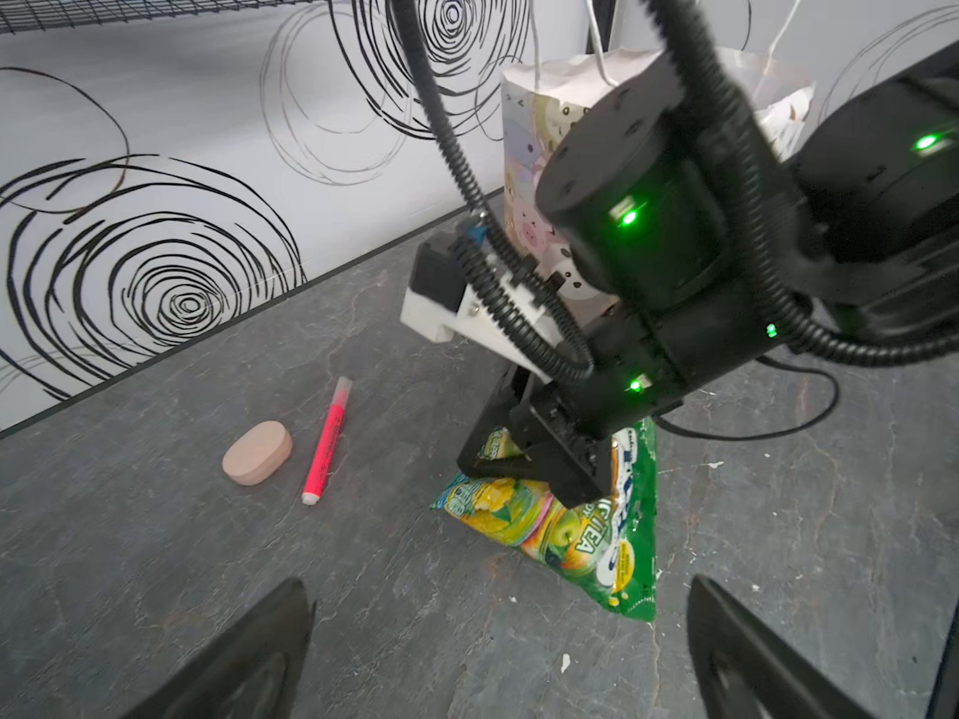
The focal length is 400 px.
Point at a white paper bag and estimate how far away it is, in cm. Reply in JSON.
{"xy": [525, 174], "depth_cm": 33.9}
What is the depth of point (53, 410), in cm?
46.0
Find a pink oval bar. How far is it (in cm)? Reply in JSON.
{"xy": [258, 452], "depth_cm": 37.6}
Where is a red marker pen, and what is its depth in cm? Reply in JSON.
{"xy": [326, 441], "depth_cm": 39.7}
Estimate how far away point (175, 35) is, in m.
0.39
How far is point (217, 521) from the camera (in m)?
0.36
